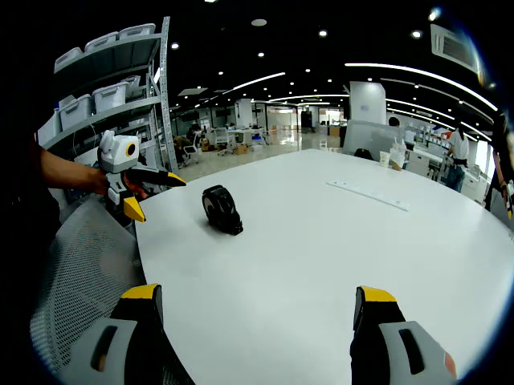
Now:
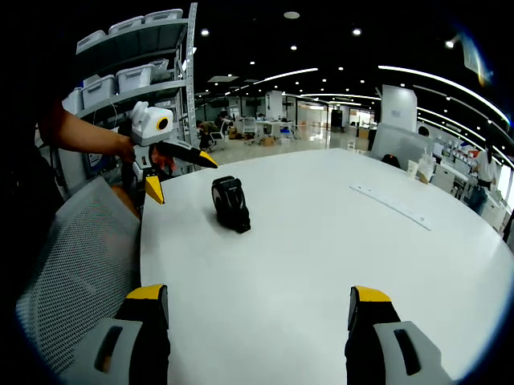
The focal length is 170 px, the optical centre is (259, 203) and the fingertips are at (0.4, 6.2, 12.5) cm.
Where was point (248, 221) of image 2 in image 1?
[240, 224]
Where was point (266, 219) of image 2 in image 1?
[255, 221]
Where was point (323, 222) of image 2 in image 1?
[308, 217]
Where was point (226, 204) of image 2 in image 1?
[219, 211]
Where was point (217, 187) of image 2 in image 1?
[208, 196]
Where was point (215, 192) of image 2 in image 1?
[207, 201]
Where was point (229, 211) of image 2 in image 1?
[222, 217]
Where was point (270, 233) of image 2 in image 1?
[260, 235]
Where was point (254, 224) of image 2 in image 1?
[245, 227]
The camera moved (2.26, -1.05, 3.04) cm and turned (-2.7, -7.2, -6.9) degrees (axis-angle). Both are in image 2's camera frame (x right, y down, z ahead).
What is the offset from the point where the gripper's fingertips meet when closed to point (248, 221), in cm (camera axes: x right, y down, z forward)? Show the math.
Match in image 1: (240, 224)
Lens distortion: small
Without the rotation = (240, 224) rotated by (2.7, 7.2, 6.9) degrees = (260, 215)
Parallax in x = 260 − 248 = 12 px
Pixels from centre = 260 − 259 = 1 px
Depth = (focal length × move right − pixels from centre × move ahead) ÷ parallax = (170 × 2.26 − 1 × 3.04) ÷ 12 = (384.2 − 3.04) ÷ 12 = 381.16 ÷ 12 = 31.8 cm
Right of the camera = (x − centre x) × depth ÷ focal length = (248 − 259) × 31.8 ÷ 170 = -2.1 cm
Down from the camera = (y − centre y) × depth ÷ focal length = (221 − 203) × 31.8 ÷ 170 = 3.4 cm
From the fingertips = (right, down, depth) − fingertips = (-2.1, 3.4, 31.8) − (0.4, 6.2, 12.5) = (-2.5, -2.8, 19.3) cm
Is that point where the fingertips would close? no
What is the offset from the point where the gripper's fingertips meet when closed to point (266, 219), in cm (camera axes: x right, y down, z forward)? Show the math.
Match in image 1: (255, 221)
Lens distortion: small
Without the rotation = (255, 221) rotated by (2.7, 7.2, 6.9) degrees = (275, 214)
Parallax in x = 275 − 266 = 9 px, too small to triangulate
Depth ≈ 33.8 cm
Right of the camera = (x − centre x) × depth ÷ focal length = (266 − 259) × 33.8 ÷ 170 = 1.4 cm
Down from the camera = (y − centre y) × depth ÷ focal length = (219 − 203) × 33.8 ÷ 170 = 3.2 cm
From the fingertips = (right, down, depth) − fingertips = (1.4, 3.2, 33.8) − (0.4, 6.2, 12.5) = (1.0, -3.0, 21.3) cm
Is that point where the fingertips would close? no
